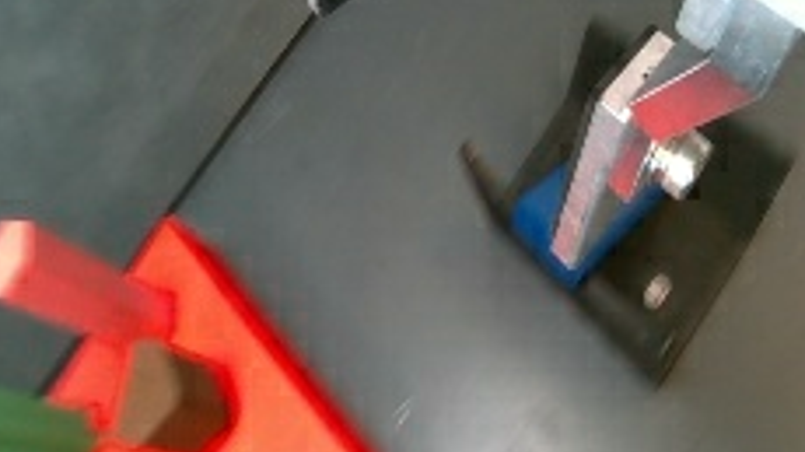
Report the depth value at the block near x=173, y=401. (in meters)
0.268 meters.
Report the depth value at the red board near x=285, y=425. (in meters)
0.298 meters.
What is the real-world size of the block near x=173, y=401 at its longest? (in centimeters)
5.4 centimeters.
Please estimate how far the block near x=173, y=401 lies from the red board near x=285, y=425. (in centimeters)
6.0 centimeters.
